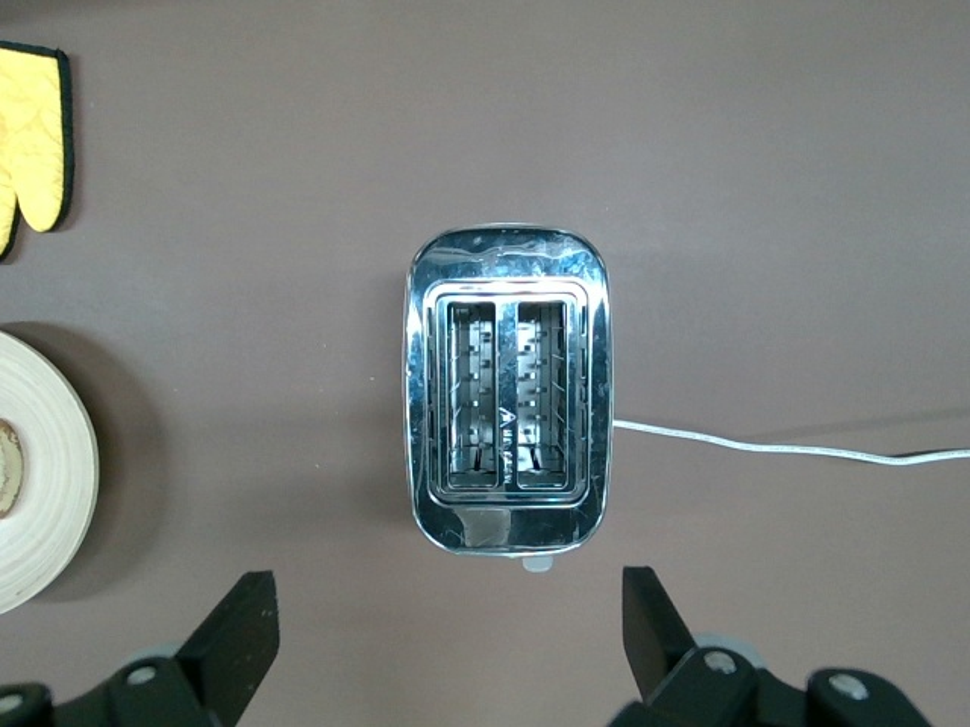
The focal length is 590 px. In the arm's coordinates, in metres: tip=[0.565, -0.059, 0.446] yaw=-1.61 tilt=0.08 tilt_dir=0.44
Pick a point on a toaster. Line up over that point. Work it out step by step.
Toaster: pixel (506, 402)
Going straight down, the gripper lands at: (485, 422)
Error right in the image: about 0.017 m
Error up in the image: about 0.019 m
Image right, in the arm's axes = (cos(yaw), sin(yaw)) = (cos(-1.61), sin(-1.61)) = (-0.039, -0.999)
Image up, in the arm's axes = (-sin(yaw), cos(yaw)) = (0.999, -0.039)
Move = error right * image right + error up * image up = 0.017 * (-0.039, -0.999) + 0.019 * (0.999, -0.039) = (0.018, -0.018) m
Goal = tip + move = (0.565, -0.059) + (0.018, -0.018) = (0.583, -0.077) m
Length of the move = sqrt(0.018^2 + (-0.018)^2) = 0.025 m
Lined up to begin with (within 0.02 m)? 0.025 >= 0.02, so no
